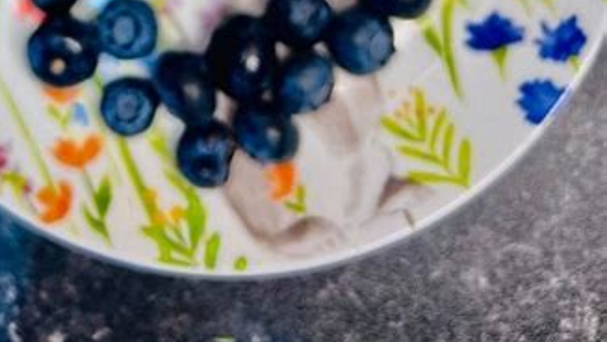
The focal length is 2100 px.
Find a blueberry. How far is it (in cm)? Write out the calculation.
Location: (242, 56)
Opposite edges: (238, 15), (245, 99)
Size in the image = √((245 − 238)² + (99 − 15)²) = 84 px
Actual size ≈ 1.6 cm
Depth = focal length × actual size ÷ size in the image = 2100 × 1.6 ÷ 84 = 40.0 cm
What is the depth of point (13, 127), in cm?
40.9
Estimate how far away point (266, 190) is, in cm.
41.0
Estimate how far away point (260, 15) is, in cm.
41.1
